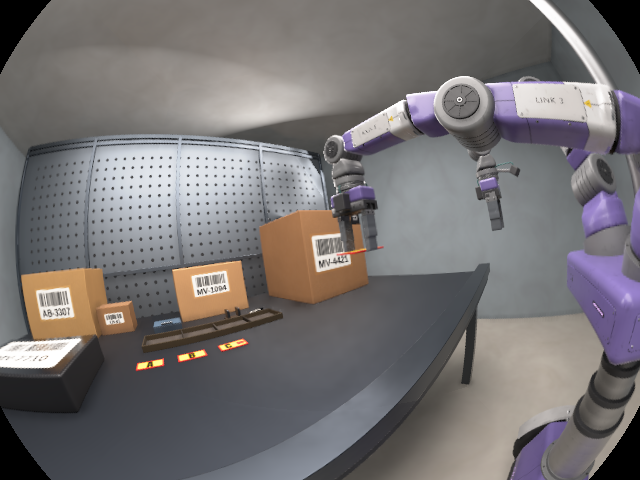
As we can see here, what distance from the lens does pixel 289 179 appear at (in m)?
2.25

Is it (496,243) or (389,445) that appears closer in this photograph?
(389,445)

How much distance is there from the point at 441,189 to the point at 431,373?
2.25 meters

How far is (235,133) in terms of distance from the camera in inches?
90.03

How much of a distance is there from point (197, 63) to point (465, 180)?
2.69 metres

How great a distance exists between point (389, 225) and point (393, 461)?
2471 mm

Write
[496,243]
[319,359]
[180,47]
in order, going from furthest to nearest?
1. [496,243]
2. [180,47]
3. [319,359]

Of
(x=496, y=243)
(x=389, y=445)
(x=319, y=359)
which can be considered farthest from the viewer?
(x=496, y=243)

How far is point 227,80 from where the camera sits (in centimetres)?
138.6

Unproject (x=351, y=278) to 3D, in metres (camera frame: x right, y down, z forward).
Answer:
(0.193, 0.236, 1.307)

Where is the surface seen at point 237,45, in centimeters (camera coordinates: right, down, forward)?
(-59.5, -140.2, 103.8)

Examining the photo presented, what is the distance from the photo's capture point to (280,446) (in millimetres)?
181

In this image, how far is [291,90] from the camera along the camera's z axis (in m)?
1.72

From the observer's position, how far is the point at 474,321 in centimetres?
97.8

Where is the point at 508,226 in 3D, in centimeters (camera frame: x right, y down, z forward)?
(184.6, -13.2, 156.3)

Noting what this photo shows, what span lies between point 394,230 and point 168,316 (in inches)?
98.74

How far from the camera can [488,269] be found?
0.93m

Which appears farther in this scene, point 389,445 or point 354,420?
point 389,445

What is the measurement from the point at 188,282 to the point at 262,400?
33.76 inches

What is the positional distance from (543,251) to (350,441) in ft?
7.74

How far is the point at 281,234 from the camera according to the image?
127.7 cm

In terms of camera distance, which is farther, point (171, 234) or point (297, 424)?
point (171, 234)

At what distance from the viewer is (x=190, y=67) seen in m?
1.09
